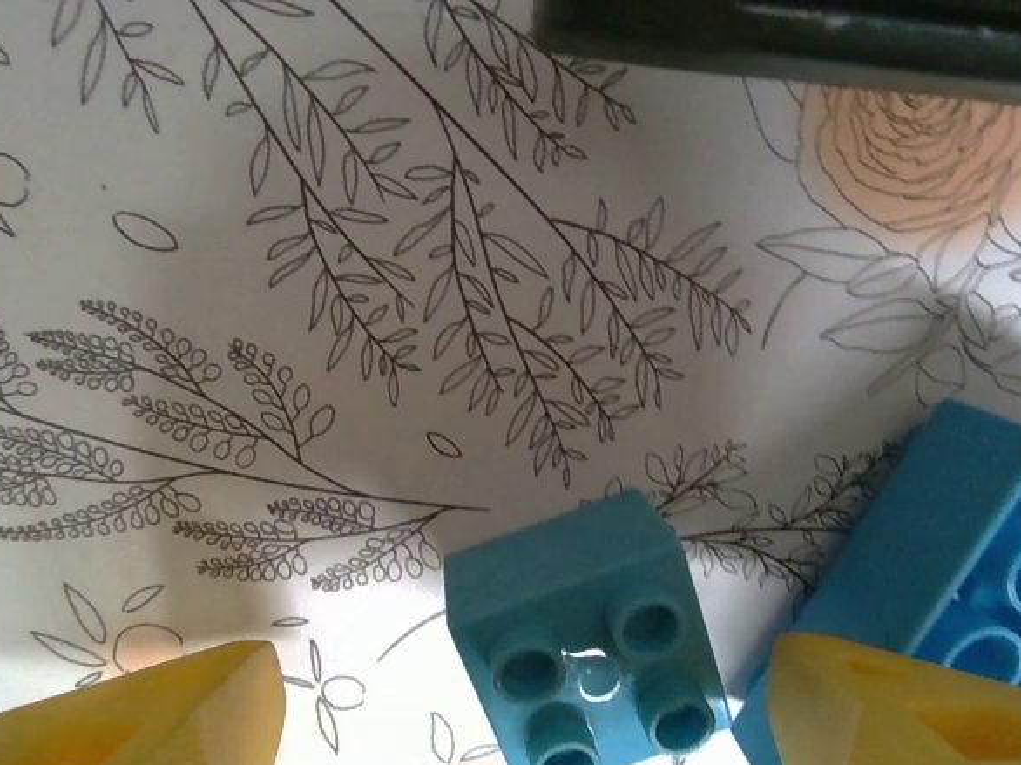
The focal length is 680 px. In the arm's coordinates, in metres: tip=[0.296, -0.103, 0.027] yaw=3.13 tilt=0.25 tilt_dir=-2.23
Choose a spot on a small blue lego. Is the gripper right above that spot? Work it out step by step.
Small blue lego: pixel (586, 663)
Spot straight below the gripper: (526, 667)
Error right in the picture ≈ 0.007 m
Error up in the picture ≈ 0.004 m
Picture right, in the arm's axes = (cos(yaw), sin(yaw)) = (cos(3.13), sin(3.13)) = (-1.000, 0.012)
Picture up, in the arm's axes = (-sin(yaw), cos(yaw)) = (-0.012, -1.000)
Move = error right * picture right + error up * picture up = 0.007 * (-1.000, 0.012) + 0.004 * (-0.012, -1.000) = (-0.007, -0.004) m
Target = tip + move = (0.296, -0.103) + (-0.007, -0.004) = (0.289, -0.107) m
Distance to move = sqrt((-0.007)^2 + (-0.004)^2) = 0.008 m
Lined up (within 0.02 m)? 0.008 < 0.02, so yes
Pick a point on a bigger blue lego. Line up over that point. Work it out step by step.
Bigger blue lego: pixel (978, 558)
Spot straight below the gripper: (526, 667)
Error right in the picture ≈ 0.061 m
Error up in the picture ≈ 0.015 m
Picture right, in the arm's axes = (cos(yaw), sin(yaw)) = (cos(3.13), sin(3.13)) = (-1.000, 0.012)
Picture up, in the arm's axes = (-sin(yaw), cos(yaw)) = (-0.012, -1.000)
Move = error right * picture right + error up * picture up = 0.061 * (-1.000, 0.012) + 0.015 * (-0.012, -1.000) = (-0.061, -0.014) m
Target = tip + move = (0.296, -0.103) + (-0.061, -0.014) = (0.235, -0.117) m
Distance to move = sqrt((-0.061)^2 + (-0.014)^2) = 0.063 m
Already lined up (within 0.02 m)? 0.063 >= 0.02, so no
